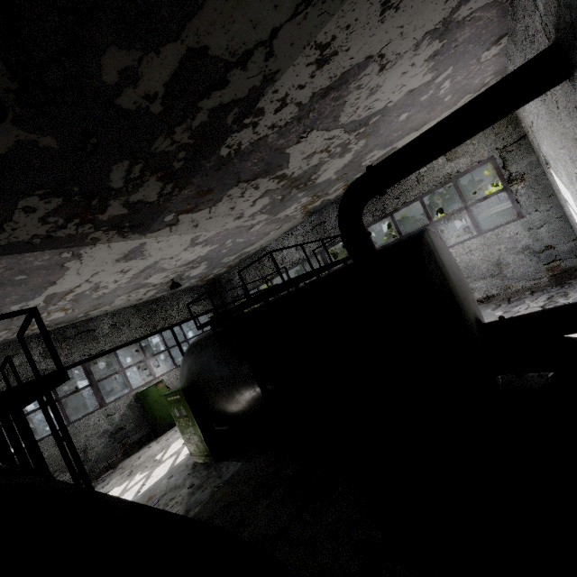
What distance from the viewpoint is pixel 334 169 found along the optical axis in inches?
388

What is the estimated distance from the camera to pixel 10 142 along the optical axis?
11.9 feet

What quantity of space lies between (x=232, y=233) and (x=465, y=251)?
370 inches

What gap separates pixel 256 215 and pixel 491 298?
385 inches

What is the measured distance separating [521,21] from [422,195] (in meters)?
6.81

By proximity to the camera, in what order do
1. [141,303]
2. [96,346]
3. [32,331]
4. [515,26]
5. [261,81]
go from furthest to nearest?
[141,303]
[96,346]
[32,331]
[515,26]
[261,81]

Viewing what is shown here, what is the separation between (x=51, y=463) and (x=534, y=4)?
1919cm

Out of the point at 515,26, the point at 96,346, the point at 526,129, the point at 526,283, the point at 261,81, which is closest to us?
the point at 261,81

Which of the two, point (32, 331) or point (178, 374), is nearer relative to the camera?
point (32, 331)

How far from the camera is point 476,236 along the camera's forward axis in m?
11.2

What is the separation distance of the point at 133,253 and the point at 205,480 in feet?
22.9

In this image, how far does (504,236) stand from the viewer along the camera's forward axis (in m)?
10.7

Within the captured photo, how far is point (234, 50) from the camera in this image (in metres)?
3.80

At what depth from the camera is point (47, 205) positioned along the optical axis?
504 centimetres

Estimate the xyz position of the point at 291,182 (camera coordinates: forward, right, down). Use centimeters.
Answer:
(924, 10, -339)

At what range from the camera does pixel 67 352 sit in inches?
527

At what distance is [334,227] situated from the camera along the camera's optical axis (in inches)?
570

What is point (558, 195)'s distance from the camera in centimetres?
938

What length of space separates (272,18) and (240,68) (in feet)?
2.42

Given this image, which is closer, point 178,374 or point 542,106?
point 542,106

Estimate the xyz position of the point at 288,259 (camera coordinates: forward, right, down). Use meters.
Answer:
(16.52, 0.03, -1.68)

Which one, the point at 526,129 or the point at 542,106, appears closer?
the point at 542,106

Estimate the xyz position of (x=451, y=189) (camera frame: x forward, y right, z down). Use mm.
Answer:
(41469, 23391, -14190)
